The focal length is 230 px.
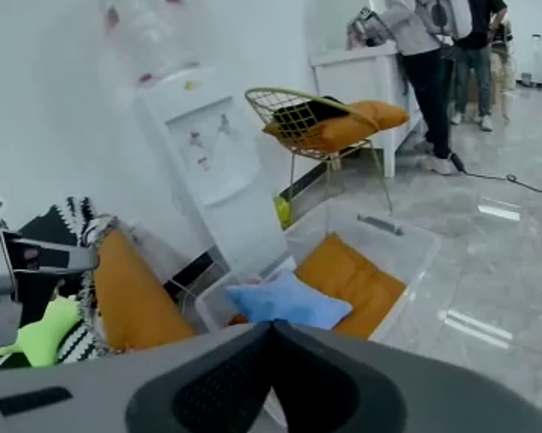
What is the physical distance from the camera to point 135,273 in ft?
1.415

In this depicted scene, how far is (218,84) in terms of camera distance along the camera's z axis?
64.7cm

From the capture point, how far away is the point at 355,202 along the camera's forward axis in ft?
4.228

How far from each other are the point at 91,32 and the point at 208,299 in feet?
3.220

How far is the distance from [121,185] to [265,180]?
560mm

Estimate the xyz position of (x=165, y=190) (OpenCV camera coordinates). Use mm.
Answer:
(-443, -110, 915)

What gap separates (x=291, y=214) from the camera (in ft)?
4.490

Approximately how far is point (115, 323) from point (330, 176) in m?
1.546

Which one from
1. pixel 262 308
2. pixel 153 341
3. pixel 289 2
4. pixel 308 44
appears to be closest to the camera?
pixel 153 341

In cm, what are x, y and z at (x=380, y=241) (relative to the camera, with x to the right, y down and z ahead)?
(38.4, 8.9, 75.6)

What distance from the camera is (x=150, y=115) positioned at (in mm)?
565

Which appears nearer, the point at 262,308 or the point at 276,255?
the point at 262,308

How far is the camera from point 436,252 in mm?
540

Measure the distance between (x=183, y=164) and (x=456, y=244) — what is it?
1.127 m

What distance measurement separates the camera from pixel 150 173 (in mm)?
853

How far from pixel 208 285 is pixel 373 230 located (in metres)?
0.795

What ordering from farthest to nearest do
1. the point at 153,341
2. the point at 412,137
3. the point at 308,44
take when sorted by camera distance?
the point at 412,137
the point at 308,44
the point at 153,341

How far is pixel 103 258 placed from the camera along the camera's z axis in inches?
18.52

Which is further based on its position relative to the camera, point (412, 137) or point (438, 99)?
point (412, 137)

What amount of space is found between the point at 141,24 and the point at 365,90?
1161 millimetres

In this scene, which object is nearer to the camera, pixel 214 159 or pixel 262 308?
pixel 262 308

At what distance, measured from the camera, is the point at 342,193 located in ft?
4.577

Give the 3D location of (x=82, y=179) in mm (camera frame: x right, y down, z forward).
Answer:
(-671, -129, 681)
